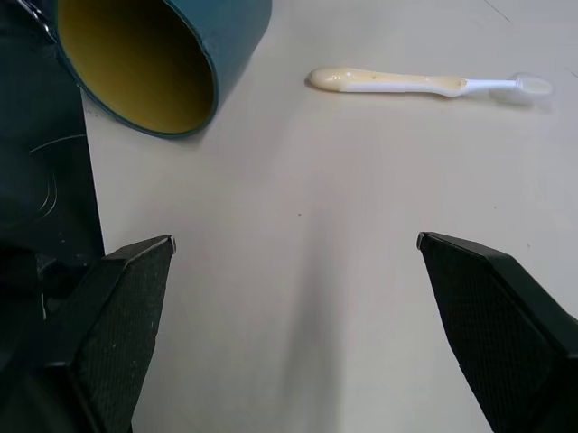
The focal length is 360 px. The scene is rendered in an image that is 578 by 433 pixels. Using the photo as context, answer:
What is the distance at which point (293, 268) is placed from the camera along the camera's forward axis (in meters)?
0.174

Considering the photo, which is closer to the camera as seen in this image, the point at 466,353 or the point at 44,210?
the point at 466,353

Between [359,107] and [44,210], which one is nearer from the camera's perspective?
[359,107]

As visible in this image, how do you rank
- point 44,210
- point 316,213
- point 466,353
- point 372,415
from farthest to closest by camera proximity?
point 44,210 → point 316,213 → point 372,415 → point 466,353

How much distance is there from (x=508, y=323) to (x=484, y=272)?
0.011 metres

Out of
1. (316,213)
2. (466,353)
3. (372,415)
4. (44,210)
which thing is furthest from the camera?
(44,210)

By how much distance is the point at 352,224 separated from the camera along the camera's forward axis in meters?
0.193

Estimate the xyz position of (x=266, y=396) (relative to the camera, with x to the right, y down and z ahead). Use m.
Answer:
(-0.007, 0.072, 0.142)

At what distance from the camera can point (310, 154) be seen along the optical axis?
0.217 m

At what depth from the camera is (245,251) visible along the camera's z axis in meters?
0.176

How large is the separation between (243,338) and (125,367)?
8.9cm

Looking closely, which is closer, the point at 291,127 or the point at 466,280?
the point at 466,280

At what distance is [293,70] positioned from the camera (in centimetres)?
25.7

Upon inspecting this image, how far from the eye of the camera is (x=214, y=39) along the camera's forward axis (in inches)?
5.90

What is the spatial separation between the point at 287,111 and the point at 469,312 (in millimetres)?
185

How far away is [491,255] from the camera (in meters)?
0.075

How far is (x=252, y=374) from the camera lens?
0.476ft

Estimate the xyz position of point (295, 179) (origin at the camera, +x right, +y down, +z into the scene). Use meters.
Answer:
(0.006, -0.021, 0.204)

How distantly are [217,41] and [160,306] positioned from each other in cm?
11.6

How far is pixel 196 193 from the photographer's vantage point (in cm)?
19.1

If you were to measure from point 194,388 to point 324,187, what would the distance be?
122 millimetres

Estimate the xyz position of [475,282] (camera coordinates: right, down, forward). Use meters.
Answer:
(0.041, 0.014, 0.076)
